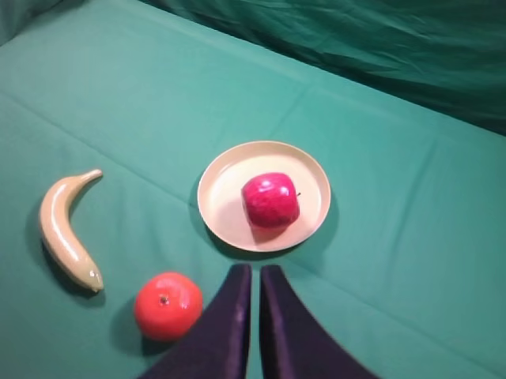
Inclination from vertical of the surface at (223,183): 86°
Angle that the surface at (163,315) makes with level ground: 19°
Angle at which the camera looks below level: 56°
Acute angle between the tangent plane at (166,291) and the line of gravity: 86°
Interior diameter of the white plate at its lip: 173 millimetres
